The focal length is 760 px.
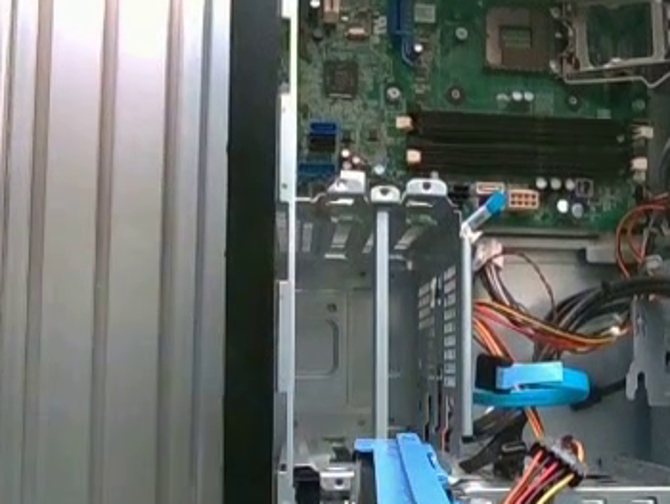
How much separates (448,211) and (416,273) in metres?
0.115

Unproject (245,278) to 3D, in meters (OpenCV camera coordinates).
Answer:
(-0.034, 0.011, 0.298)

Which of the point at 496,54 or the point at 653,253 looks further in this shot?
the point at 496,54

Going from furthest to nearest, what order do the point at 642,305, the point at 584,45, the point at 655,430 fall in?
the point at 584,45 → the point at 655,430 → the point at 642,305

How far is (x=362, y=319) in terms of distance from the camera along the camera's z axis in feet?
1.551

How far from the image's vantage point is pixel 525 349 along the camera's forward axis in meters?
0.429

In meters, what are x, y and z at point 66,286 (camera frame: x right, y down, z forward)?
(-0.163, 0.022, 0.469)

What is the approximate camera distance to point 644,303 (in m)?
0.423

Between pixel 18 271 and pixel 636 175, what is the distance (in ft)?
1.267

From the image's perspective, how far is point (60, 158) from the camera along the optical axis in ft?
1.582

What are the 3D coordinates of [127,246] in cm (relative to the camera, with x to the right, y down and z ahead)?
(-12.7, -0.3, 47.6)

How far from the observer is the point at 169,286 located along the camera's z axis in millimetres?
473

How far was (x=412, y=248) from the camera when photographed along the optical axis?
0.427 metres

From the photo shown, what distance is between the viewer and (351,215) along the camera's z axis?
35.8 cm

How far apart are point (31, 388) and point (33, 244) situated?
88mm

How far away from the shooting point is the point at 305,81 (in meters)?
0.476

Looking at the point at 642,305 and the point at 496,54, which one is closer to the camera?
the point at 642,305

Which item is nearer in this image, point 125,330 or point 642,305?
point 642,305

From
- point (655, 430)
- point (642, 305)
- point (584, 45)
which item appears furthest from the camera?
point (584, 45)

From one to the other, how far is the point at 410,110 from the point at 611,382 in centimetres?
21.2

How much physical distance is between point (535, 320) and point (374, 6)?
0.221 m

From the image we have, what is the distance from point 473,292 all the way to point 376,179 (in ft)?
0.300

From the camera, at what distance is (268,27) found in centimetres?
31.5
